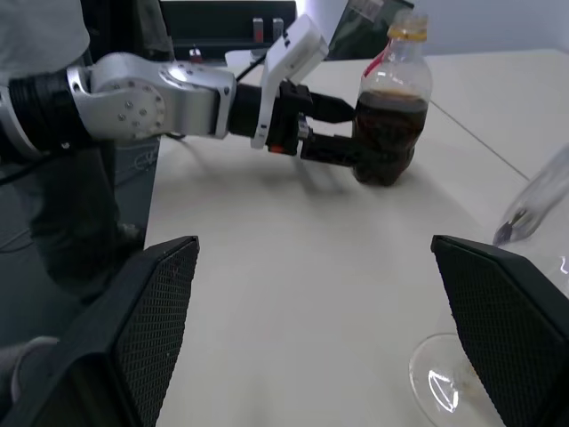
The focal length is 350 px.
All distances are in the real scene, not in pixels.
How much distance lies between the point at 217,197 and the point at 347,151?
0.140 meters

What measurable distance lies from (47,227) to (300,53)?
2.573 ft

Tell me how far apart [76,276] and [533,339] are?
3.389 ft

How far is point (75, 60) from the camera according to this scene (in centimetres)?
56.4

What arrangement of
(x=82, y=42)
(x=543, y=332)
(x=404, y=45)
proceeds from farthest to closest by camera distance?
(x=82, y=42)
(x=404, y=45)
(x=543, y=332)

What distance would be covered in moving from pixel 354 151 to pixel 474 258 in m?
0.278

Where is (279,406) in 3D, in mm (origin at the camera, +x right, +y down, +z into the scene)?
(-1, 115, 211)

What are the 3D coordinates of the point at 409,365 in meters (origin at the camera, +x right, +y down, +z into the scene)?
(0.085, 0.099, 0.232)

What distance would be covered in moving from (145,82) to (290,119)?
0.428 ft

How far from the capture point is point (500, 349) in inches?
2.84

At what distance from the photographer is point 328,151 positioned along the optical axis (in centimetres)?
34.0

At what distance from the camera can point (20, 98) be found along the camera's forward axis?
0.275 m

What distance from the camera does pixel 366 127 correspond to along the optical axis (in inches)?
13.79

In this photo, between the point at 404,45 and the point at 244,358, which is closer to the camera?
the point at 244,358

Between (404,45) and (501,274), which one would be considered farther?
(404,45)

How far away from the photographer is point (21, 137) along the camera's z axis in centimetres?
28.4

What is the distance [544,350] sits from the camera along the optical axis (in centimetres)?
6.1

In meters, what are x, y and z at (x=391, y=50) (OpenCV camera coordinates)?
(0.103, -0.157, 0.327)

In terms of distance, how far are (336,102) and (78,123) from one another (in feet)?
0.790

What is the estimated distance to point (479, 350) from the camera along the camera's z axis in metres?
0.080

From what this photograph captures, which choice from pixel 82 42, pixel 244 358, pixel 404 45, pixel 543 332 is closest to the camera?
pixel 543 332

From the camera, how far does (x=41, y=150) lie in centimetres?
29.8
